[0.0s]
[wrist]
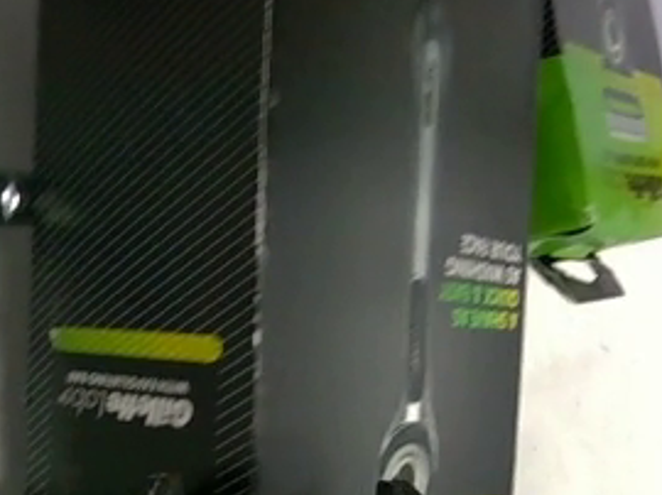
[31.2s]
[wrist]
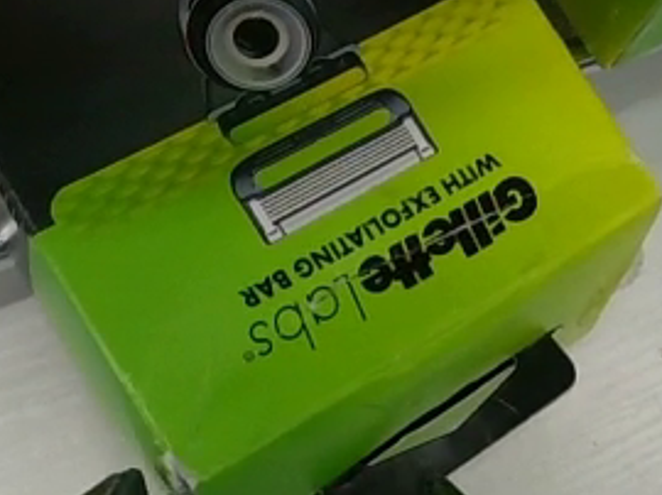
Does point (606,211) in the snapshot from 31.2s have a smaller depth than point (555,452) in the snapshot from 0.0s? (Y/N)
Y
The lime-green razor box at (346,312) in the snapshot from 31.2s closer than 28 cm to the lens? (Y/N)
Y
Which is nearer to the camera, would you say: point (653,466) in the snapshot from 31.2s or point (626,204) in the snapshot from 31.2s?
Point (626,204) in the snapshot from 31.2s
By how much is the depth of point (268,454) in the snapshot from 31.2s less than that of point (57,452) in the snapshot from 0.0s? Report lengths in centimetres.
2.2 cm
